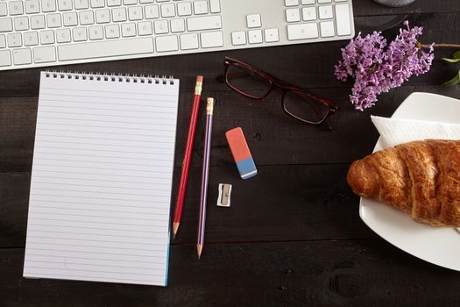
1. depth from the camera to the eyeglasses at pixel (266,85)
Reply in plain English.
It's 719 millimetres away.
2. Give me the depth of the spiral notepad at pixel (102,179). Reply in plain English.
Somewhere near 703 millimetres.
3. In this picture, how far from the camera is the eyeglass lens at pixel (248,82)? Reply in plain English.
It's roughly 720 millimetres from the lens.
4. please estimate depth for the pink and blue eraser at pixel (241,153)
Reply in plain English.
Its depth is about 706 millimetres.
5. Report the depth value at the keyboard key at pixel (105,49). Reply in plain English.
The depth is 699 millimetres.
